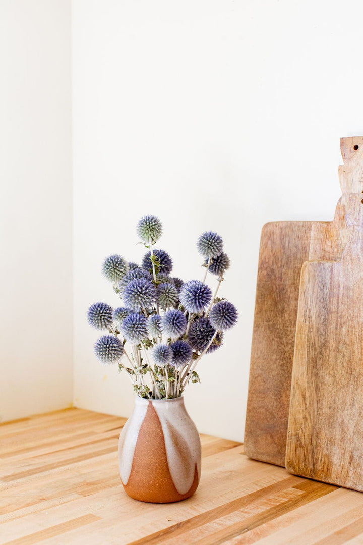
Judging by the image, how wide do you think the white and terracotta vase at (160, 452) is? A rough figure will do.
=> 0.1 m
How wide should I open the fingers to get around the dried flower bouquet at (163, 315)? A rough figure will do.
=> 0.2 m
